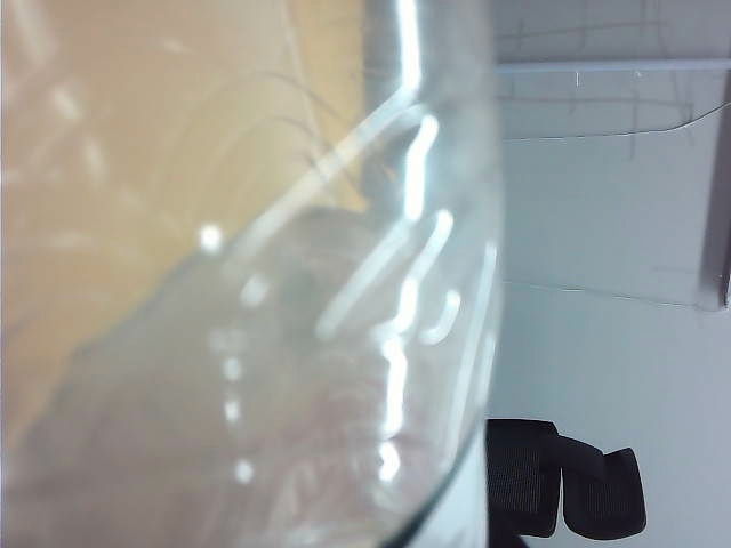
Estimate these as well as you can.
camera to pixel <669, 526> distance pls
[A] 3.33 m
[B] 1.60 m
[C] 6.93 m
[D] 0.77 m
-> [B]
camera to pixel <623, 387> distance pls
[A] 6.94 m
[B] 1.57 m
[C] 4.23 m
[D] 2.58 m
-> [B]
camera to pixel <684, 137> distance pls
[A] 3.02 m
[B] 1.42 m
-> [B]
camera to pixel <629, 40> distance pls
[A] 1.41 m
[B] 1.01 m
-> [A]
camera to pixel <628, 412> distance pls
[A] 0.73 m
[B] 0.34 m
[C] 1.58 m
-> [C]
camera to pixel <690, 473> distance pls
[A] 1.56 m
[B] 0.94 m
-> [A]
